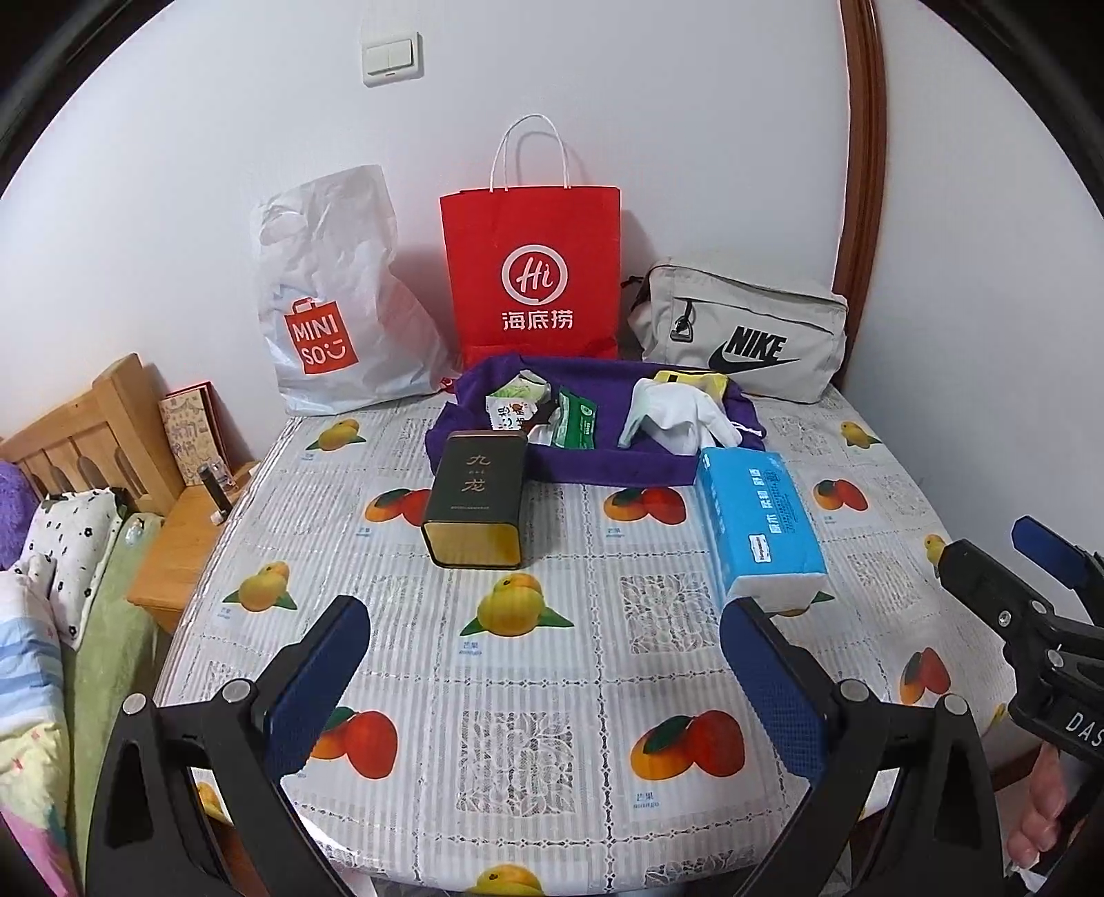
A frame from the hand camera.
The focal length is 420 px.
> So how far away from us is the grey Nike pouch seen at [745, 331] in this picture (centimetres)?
Maybe 52.6 cm.
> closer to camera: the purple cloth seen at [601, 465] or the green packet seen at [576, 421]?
The purple cloth is closer.
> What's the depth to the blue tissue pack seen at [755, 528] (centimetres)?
I'd estimate 31.2 cm.
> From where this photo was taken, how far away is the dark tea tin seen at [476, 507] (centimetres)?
The dark tea tin seen at [476, 507] sits about 33.3 cm away.
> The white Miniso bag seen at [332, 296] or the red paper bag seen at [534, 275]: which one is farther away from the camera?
The red paper bag lies farther out.
